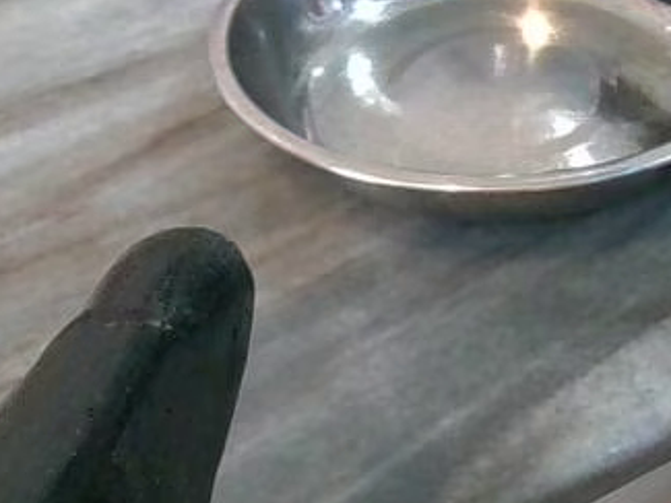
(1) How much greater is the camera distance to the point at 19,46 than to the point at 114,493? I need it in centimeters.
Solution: 22.2cm.
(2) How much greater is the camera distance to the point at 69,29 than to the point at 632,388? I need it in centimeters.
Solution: 13.3cm.
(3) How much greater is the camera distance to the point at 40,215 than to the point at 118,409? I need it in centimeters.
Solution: 15.5cm.
